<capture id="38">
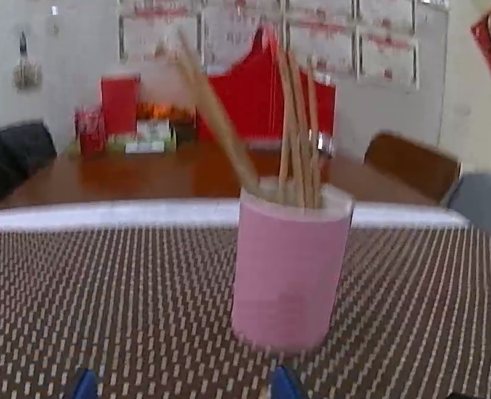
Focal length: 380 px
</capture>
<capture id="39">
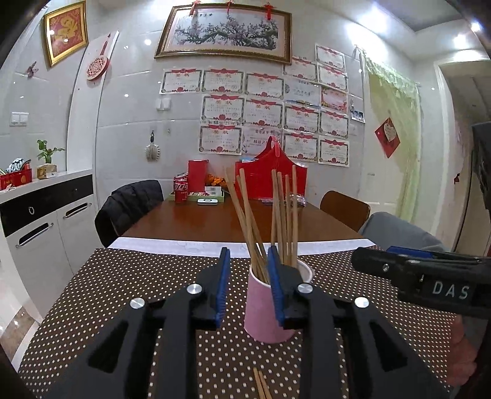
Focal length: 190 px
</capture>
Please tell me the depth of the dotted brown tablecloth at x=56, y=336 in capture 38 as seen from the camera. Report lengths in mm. 250 mm
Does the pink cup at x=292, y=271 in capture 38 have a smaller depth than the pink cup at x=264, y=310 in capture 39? no
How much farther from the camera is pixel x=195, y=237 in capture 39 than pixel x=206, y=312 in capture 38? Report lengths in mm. 224 mm
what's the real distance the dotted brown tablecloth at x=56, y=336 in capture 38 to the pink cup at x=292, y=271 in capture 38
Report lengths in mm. 185 mm
